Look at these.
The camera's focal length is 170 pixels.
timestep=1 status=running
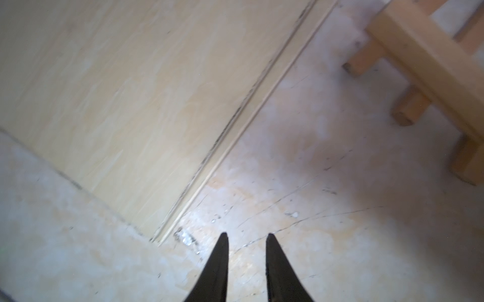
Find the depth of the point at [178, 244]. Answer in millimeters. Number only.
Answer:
179
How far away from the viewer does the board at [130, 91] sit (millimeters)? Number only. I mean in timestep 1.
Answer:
172
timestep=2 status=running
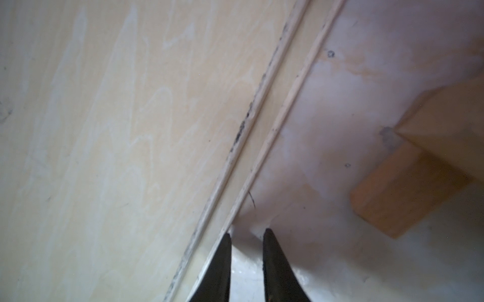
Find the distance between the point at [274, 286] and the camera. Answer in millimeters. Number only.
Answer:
65
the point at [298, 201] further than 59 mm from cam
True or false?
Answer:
true
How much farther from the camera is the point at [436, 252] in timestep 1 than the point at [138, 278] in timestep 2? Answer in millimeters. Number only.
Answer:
74
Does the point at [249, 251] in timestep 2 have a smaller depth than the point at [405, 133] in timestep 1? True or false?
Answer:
true
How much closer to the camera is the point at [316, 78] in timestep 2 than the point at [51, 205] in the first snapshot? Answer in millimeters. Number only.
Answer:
92
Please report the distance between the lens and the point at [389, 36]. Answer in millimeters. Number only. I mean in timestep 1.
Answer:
156
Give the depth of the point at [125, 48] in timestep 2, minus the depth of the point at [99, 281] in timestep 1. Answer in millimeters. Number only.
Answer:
-75
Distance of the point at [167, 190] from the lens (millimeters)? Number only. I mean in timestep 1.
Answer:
174
